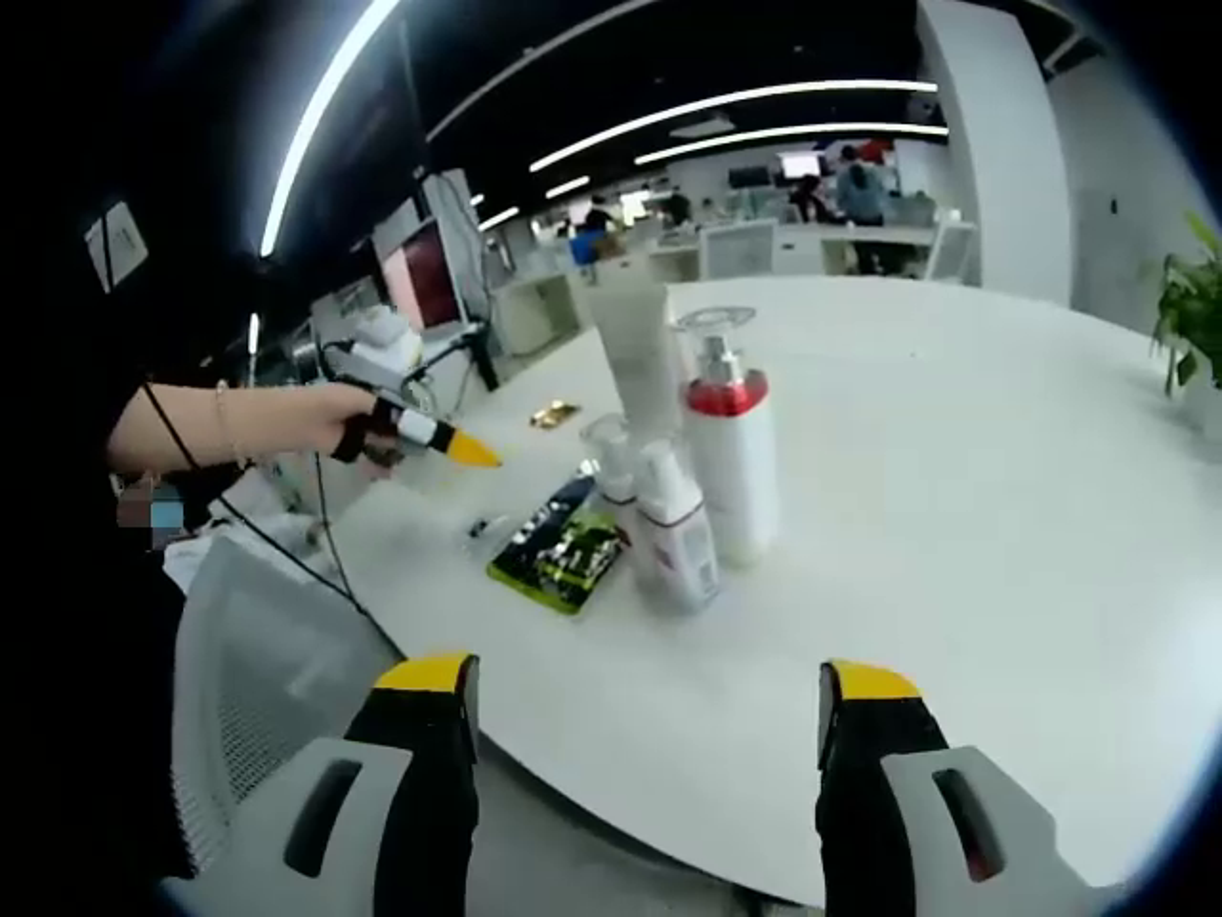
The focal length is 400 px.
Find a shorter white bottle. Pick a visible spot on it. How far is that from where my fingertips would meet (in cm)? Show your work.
Where the fingertips would meet: pixel (668, 636), depth: about 12.8 cm
Shorter white bottle: pixel (676, 533), depth: about 20.4 cm
Forward = object depth - fingertip depth = 20.4 - 12.8 = 7.6 cm
Right of the fingertips: about 1.0 cm
Down from the fingertips: about -2.4 cm
Total distance = sqrt(forward^2 + right^2 + down^2) = sqrt(7.6^2 + 1.0^2 + (-2.4)^2) = 8.0 cm
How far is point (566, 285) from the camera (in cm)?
323.7
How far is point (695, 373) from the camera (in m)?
0.21
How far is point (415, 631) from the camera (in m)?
0.28
